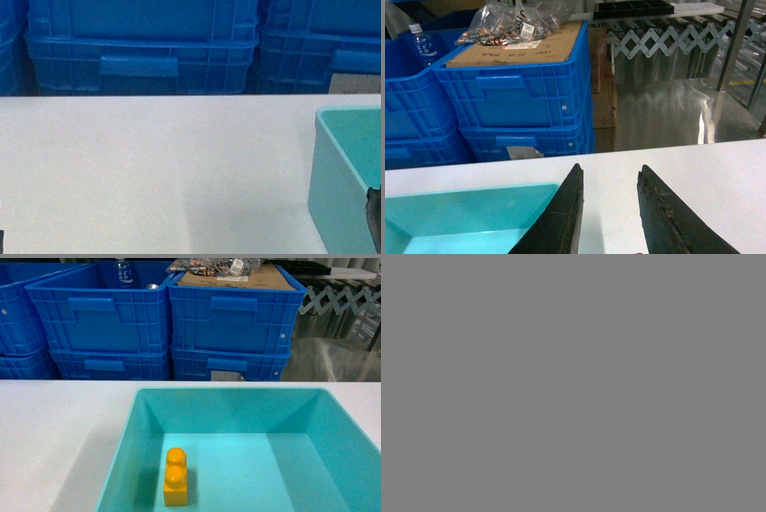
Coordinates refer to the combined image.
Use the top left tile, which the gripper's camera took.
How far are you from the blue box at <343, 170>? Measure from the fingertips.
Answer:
~10.6 in
